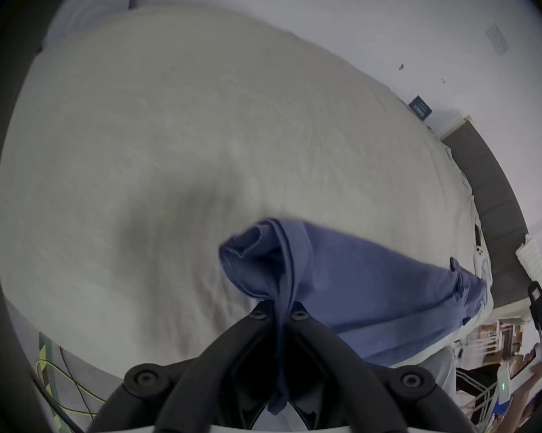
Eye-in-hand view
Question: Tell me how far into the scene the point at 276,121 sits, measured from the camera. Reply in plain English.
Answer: 22.6 cm from the camera.

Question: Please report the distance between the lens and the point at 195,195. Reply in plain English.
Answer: Roughly 15.3 cm.

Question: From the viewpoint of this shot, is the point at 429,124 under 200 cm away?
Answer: yes

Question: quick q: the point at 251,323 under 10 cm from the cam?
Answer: yes

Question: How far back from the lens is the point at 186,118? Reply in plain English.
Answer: Looks like 17.8 cm.

